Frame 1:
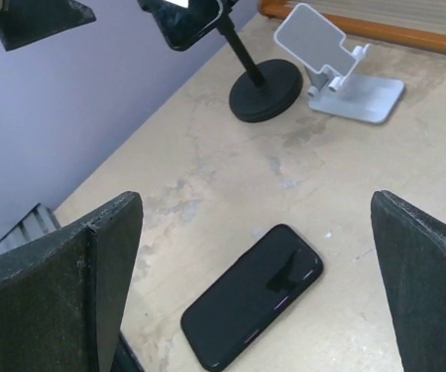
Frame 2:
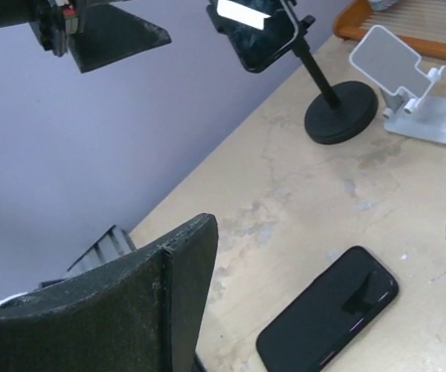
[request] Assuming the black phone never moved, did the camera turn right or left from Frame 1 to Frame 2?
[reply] left
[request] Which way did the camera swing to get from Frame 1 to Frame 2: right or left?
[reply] left
